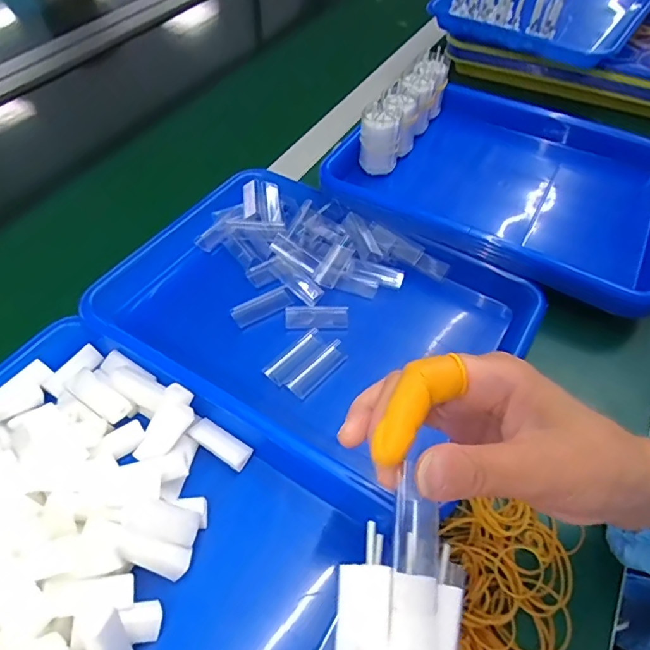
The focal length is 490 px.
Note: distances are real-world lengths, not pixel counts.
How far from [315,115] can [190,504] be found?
1.156m

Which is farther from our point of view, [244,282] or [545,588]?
[244,282]

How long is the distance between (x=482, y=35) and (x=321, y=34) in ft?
1.831

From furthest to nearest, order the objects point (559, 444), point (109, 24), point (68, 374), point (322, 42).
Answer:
point (109, 24) > point (322, 42) > point (68, 374) > point (559, 444)

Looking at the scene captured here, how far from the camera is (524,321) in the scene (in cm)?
44.3

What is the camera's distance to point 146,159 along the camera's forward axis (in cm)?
149.5

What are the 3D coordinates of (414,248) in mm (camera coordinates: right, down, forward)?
(84, -71, 460)

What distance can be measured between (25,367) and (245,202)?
24.3cm

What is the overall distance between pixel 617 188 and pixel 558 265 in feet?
0.682

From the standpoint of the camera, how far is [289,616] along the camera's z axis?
0.292m

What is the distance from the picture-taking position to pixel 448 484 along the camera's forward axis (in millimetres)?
189

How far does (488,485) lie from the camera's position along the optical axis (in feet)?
0.634

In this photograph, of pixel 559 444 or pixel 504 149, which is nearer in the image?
pixel 559 444

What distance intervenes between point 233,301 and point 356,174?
215mm

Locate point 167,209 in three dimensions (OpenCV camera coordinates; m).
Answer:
(-0.495, -0.362, 1.542)

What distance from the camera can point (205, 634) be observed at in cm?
28.7

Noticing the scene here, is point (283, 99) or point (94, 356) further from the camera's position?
point (283, 99)

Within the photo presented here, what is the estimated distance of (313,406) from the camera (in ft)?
1.238

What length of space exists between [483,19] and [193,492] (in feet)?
2.315

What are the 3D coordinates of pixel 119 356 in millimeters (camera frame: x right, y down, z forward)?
(-161, 24, 384)

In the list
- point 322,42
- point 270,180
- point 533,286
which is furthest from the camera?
point 322,42

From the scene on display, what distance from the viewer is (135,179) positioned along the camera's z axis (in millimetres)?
1500

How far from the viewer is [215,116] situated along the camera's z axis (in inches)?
54.50
